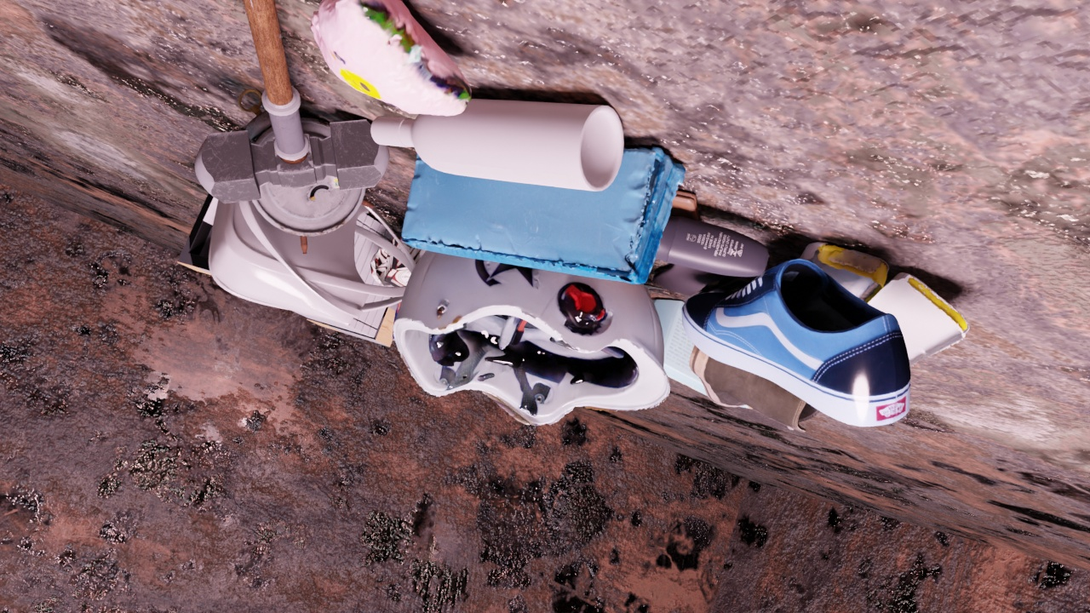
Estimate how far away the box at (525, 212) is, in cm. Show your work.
Edges: (410, 186), (669, 220)
Physical size ≈ 19.1 cm
Apparent size = √((669 - 410)² + (220 - 186)²) = 261 px
Focal length ≈ 780 px
Depth = focal length × physical size / apparent size = 780 × 19.1 / 261 = 57.1 cm
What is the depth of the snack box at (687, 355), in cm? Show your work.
Edges: (655, 299), (722, 404)
Physical size ≈ 14.6 cm
Apparent size = √((722 - 655)² + (404 - 299)²) = 125 px
Depth = focal length × physical size / apparent size = 780 × 14.6 / 125 = 91.1 cm
